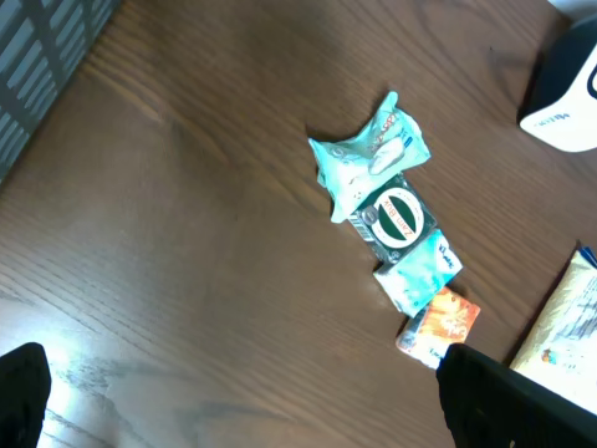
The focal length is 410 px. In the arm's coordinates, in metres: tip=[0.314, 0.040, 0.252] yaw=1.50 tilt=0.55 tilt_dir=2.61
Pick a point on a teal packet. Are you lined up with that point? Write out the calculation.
Teal packet: at (360, 161)
Spot straight below the gripper: (158, 273)
Offset right in the picture ~ 0.170 m
Offset up in the picture ~ 0.099 m
Picture right, in the arm's axes = (cos(yaw), sin(yaw)) = (cos(1.50), sin(1.50)) = (0.071, 0.997)
Picture up, in the arm's axes = (-sin(yaw), cos(yaw)) = (-0.997, 0.071)
Move = offset right * picture right + offset up * picture up = 0.170 * (0.071, 0.997) + 0.099 * (-0.997, 0.071) = (-0.087, 0.177) m
Target = tip + move = (0.314, 0.040) + (-0.087, 0.177) = (0.227, 0.217) m
Length of the move = sqrt((-0.087)**2 + 0.177**2) = 0.197 m
Lined up (within 0.02 m)? 0.197 >= 0.02, so no
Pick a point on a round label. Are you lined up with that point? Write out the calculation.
Round label: at (402, 218)
Spot straight below the gripper: (158, 273)
Offset right in the picture ~ 0.221 m
Offset up in the picture ~ 0.051 m
Picture right, in the arm's axes = (cos(yaw), sin(yaw)) = (cos(1.50), sin(1.50)) = (0.071, 0.997)
Picture up, in the arm's axes = (-sin(yaw), cos(yaw)) = (-0.997, 0.071)
Move = offset right * picture right + offset up * picture up = 0.221 * (0.071, 0.997) + 0.051 * (-0.997, 0.071) = (-0.035, 0.224) m
Target = tip + move = (0.314, 0.040) + (-0.035, 0.224) = (0.279, 0.264) m
Length of the move = sqrt((-0.035)**2 + 0.224**2) = 0.227 m
Lined up (within 0.02 m)? 0.227 >= 0.02, so no
